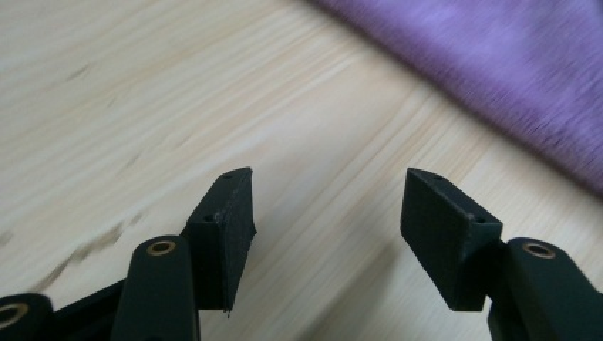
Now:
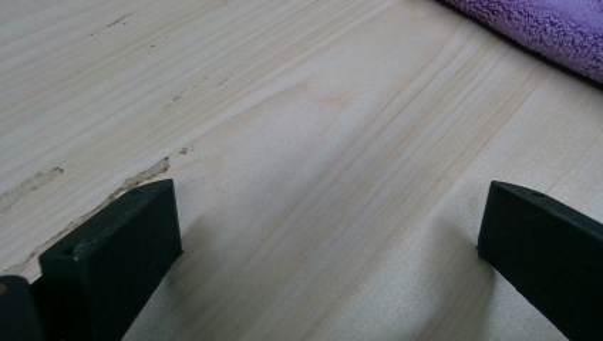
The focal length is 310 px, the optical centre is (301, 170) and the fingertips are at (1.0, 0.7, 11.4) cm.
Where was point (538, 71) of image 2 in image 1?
[486, 137]
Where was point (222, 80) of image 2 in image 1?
[182, 139]
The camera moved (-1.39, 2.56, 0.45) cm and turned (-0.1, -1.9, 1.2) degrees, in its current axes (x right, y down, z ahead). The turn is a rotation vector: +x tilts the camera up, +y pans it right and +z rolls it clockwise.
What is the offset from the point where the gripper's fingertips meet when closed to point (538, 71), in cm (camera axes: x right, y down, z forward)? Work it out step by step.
Match in image 1: (486, 137)
Lens distortion: small
With the camera's turn undone = (486, 137) rotated by (0.1, 1.9, -1.2) degrees = (500, 132)
Disparity in y = 132 − 71 = 61 px
Pixels from centre = 132 − 170 = -38 px
Depth = (focal length × move down − pixels from centre × move ahead) ÷ disparity = (310 × 2.56 − (-38) × 0.45) ÷ 61 = (793.6 − (-17.1)) ÷ 61 = 810.7 ÷ 61 = 13.3 cm
Right of the camera = (x − centre x) × depth ÷ focal length = (538 − 301) × 13.3 ÷ 310 = 10.2 cm
Down from the camera = (y − centre y) × depth ÷ focal length = (71 − 170) × 13.3 ÷ 310 = -4.2 cm
From the fingertips = (right, down, depth) − fingertips = (10.2, -4.2, 13.3) − (1.0, 0.7, 11.4) = (9.2, -4.9, 1.9) cm
Would the fingertips close on that exact spot? no
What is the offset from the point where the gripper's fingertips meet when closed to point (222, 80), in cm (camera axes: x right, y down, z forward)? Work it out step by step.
Match in image 1: (182, 139)
Lens distortion: small
With the camera's turn undone = (182, 139) rotated by (0.1, 1.9, -1.2) degrees = (193, 141)
Disparity in y = 141 − 80 = 61 px
Pixels from centre = 141 − 170 = -29 px
Depth = (focal length × move down − pixels from centre × move ahead) ÷ disparity = (310 × 2.56 − (-29) × 0.45) ÷ 61 = (793.6 − (-13.05)) ÷ 61 = 806.65 ÷ 61 = 13.2 cm
Right of the camera = (x − centre x) × depth ÷ focal length = (222 − 301) × 13.2 ÷ 310 = -3.4 cm
Down from the camera = (y − centre y) × depth ÷ focal length = (80 − 170) × 13.2 ÷ 310 = -3.8 cm
From the fingertips = (right, down, depth) − fingertips = (-3.4, -3.8, 13.2) − (1.0, 0.7, 11.4) = (-4.4, -4.5, 1.8) cm
Would the fingertips close on that exact spot? no
